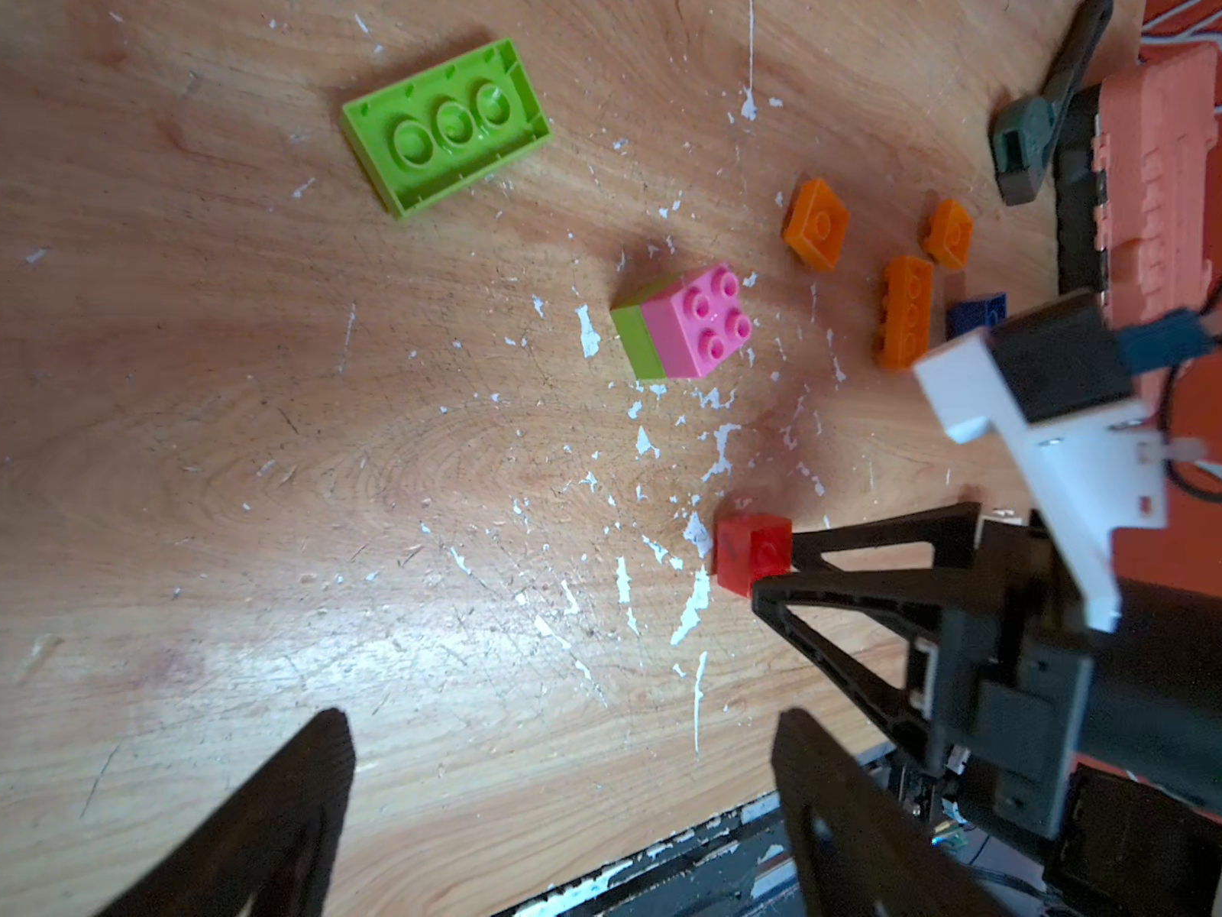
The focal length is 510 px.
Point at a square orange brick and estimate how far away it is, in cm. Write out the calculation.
Location: (813, 234)
Opposite edges: (803, 259), (833, 192)
Apparent size = √((833 - 803)² + (259 - 192)²) = 73 px
Actual size ≈ 3.8 cm
Depth = focal length · actual size / apparent size = 510 · 3.8 / 73 = 26.5 cm
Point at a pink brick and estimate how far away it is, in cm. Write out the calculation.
Location: (696, 322)
Opposite edges: (680, 278), (719, 365)
Apparent size = √((719 - 680)² + (365 - 278)²) = 95 px
Actual size ≈ 3.4 cm
Depth = focal length · actual size / apparent size = 510 · 3.4 / 95 = 18.3 cm
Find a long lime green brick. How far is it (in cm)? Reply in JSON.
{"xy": [431, 131], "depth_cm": 16.6}
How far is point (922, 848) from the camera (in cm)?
6.2
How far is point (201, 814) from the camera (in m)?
0.16
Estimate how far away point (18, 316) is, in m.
0.13
